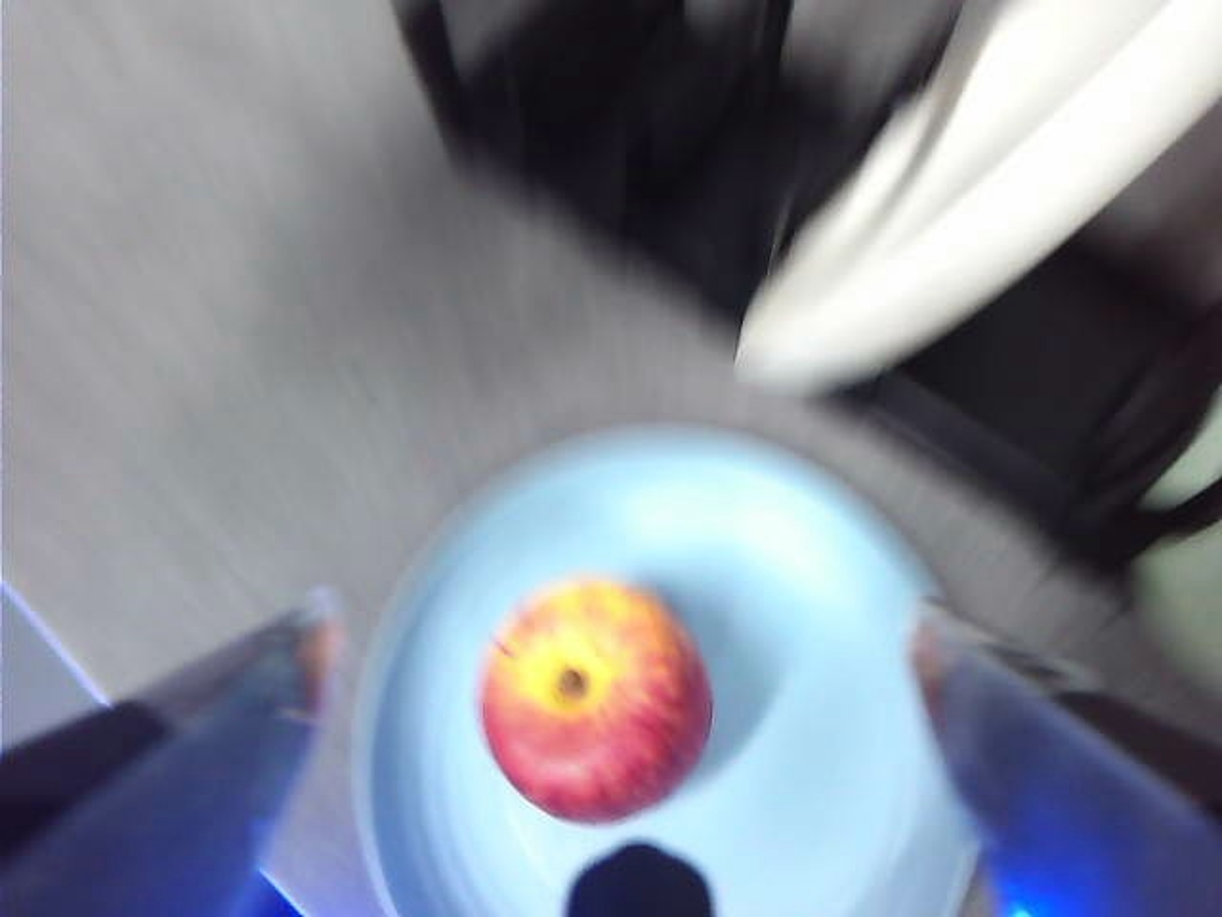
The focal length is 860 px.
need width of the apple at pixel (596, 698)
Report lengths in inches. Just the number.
2.6
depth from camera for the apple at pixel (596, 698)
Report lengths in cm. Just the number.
24.0
